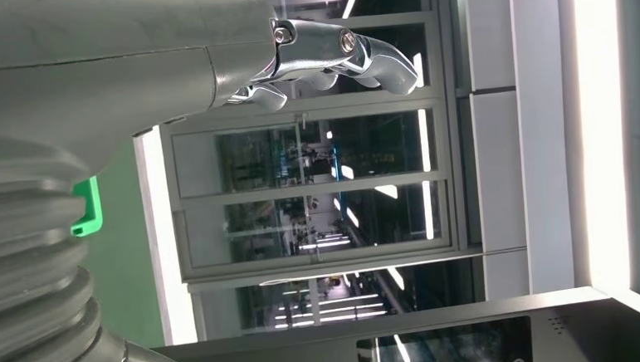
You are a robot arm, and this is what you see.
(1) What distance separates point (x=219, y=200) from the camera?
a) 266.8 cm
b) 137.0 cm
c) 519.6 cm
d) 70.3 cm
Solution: a) 266.8 cm
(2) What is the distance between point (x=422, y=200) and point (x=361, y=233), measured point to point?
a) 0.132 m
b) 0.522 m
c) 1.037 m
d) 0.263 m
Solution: b) 0.522 m
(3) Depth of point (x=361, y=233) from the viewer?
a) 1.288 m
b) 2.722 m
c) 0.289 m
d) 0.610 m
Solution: b) 2.722 m
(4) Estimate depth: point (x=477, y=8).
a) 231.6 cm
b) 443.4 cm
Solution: a) 231.6 cm
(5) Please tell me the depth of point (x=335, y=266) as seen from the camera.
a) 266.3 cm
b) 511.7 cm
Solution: a) 266.3 cm
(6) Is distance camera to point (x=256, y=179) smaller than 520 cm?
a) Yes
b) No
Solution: a) Yes
